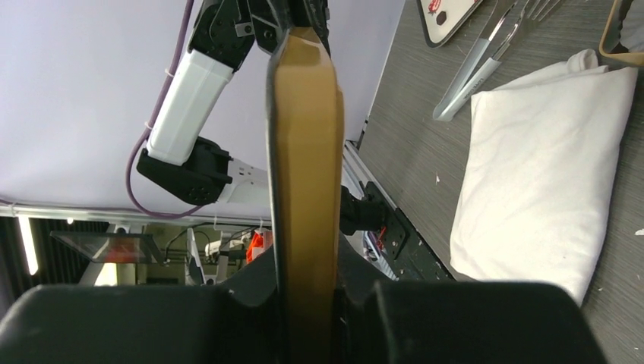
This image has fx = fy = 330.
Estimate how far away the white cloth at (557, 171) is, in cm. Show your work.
Real size ≈ 16.0 cm
Edge pixels: (469, 153), (612, 182)
Size in pixels = sqrt((612 - 469)^2 + (182 - 153)^2) = 146 px
Depth = focal length * real size / size in pixels = 330 * 16.0 / 146 = 36.2 cm
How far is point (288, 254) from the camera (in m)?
0.07
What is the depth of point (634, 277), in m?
0.28
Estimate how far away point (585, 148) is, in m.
0.31
